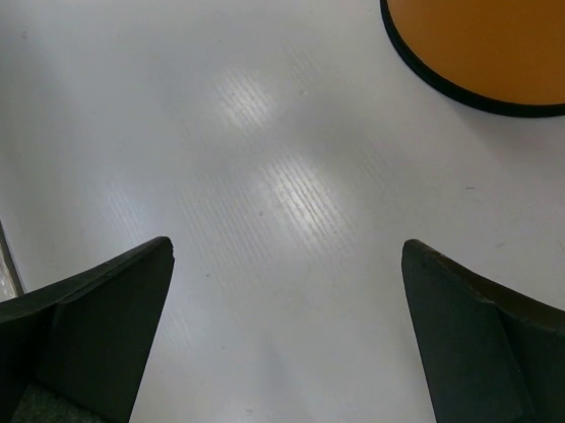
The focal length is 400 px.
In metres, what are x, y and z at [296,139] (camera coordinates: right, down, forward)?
(0.011, -0.059, 0.323)

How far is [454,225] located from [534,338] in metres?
0.24

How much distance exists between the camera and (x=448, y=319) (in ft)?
0.33

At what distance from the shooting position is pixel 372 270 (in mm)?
290

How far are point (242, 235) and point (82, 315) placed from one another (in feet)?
0.72

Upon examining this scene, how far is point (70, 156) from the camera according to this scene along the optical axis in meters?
0.35

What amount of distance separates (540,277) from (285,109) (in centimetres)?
23.0

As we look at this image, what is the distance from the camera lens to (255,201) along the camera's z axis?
31.7 centimetres

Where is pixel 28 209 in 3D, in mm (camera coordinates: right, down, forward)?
(-216, -2, 347)

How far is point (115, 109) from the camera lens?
1.172ft

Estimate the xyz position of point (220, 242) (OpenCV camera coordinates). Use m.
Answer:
(-0.048, 0.024, 0.313)

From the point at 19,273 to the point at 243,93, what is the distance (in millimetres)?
236

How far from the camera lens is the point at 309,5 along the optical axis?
0.35 metres

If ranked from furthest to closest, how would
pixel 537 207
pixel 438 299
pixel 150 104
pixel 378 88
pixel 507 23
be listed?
pixel 150 104, pixel 378 88, pixel 537 207, pixel 507 23, pixel 438 299

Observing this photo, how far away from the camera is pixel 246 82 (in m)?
0.34

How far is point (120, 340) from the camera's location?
0.11 meters

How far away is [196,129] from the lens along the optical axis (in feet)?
1.11

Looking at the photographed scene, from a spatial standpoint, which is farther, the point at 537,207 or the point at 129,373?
the point at 537,207

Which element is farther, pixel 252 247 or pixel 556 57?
pixel 252 247

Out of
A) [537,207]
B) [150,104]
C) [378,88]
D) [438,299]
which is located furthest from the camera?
[150,104]

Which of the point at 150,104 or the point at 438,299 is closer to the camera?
the point at 438,299

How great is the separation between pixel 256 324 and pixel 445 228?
0.509 ft

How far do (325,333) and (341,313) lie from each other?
18 mm
